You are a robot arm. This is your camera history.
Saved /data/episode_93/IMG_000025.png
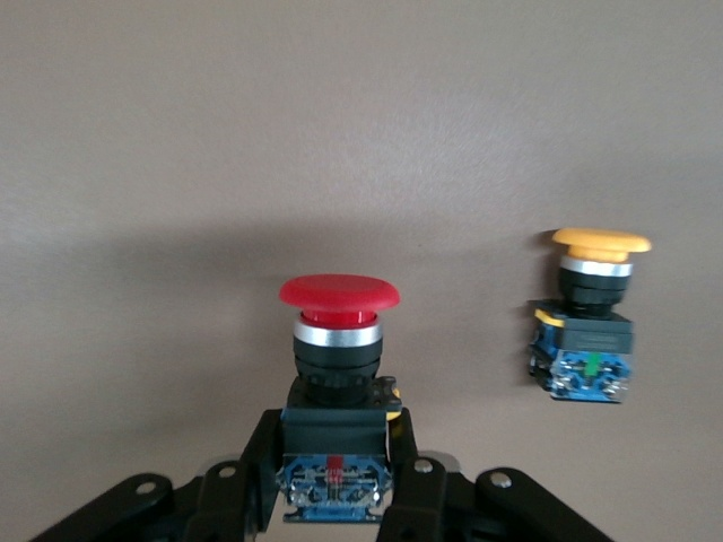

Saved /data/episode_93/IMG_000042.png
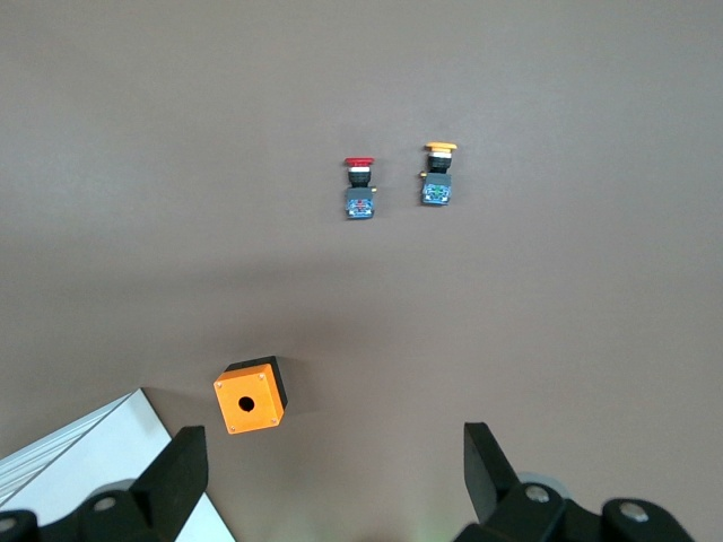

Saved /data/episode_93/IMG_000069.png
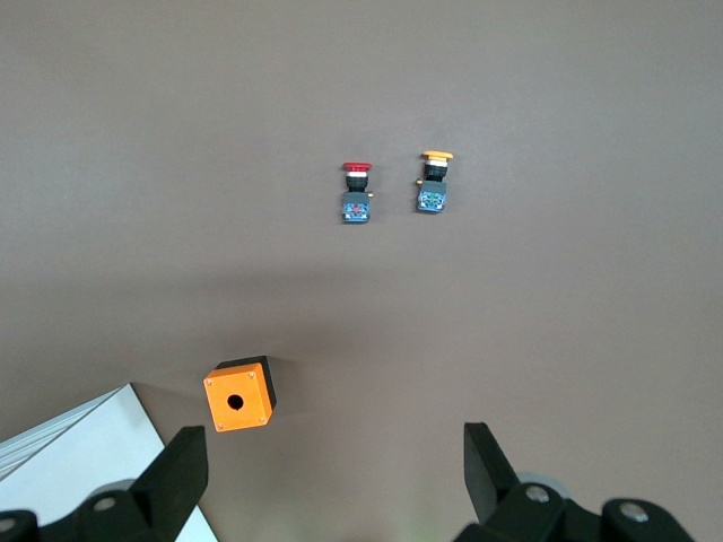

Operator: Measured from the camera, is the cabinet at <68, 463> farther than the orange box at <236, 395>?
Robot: no
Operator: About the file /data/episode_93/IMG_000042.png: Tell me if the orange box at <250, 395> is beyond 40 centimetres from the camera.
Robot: yes
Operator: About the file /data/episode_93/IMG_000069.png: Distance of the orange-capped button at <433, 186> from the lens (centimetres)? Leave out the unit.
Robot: 56.4
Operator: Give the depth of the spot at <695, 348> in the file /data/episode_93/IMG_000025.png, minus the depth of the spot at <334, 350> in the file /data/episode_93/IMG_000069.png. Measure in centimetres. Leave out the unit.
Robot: -41.1
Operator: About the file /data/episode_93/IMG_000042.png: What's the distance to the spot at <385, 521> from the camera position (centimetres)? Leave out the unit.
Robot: 68.0
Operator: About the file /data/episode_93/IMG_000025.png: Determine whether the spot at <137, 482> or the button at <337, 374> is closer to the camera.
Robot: spot at <137, 482>
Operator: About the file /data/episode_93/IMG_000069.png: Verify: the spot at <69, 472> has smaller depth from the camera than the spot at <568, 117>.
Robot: yes
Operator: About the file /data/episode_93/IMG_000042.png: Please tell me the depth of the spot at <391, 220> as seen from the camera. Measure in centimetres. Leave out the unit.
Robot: 59.2
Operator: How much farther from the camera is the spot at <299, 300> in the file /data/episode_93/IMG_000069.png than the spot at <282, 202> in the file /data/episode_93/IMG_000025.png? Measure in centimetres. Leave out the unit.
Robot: 41.8
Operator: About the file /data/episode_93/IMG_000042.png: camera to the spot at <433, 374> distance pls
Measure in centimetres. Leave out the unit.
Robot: 63.2
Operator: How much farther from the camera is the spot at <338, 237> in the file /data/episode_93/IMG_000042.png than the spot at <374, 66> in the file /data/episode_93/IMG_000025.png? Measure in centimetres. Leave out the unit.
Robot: 40.2
